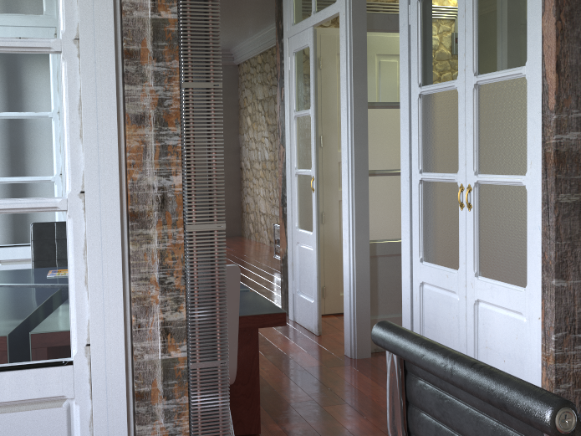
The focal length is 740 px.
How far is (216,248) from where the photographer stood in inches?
82.7

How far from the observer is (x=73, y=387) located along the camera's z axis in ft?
6.72

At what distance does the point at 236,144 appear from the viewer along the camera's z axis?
1205 centimetres

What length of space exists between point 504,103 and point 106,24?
1.76 m

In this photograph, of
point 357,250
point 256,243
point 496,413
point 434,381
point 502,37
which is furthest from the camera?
point 256,243

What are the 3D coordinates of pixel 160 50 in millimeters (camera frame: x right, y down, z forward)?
(-363, -465, 2035)

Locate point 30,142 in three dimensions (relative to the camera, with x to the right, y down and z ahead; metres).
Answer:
(-0.71, -0.20, 1.98)

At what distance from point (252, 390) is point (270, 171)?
284 inches

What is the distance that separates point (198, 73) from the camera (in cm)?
206

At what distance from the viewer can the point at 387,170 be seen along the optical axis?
4.80 m

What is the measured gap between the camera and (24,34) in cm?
195

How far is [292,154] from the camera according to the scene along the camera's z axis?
5.67 meters

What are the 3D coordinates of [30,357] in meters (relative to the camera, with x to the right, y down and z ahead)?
(-0.72, 0.38, 2.02)

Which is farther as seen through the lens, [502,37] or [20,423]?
[502,37]

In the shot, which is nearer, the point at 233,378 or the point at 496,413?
the point at 496,413

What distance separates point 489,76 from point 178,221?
1.69 m

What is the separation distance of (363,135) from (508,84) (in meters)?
1.62

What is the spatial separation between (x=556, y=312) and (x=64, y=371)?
152cm

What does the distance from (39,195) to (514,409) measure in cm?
152

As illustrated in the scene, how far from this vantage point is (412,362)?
105 cm

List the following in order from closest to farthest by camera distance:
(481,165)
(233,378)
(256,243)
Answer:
(233,378)
(481,165)
(256,243)

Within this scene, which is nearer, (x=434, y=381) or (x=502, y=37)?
(x=434, y=381)

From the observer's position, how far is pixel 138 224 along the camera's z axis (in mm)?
2050
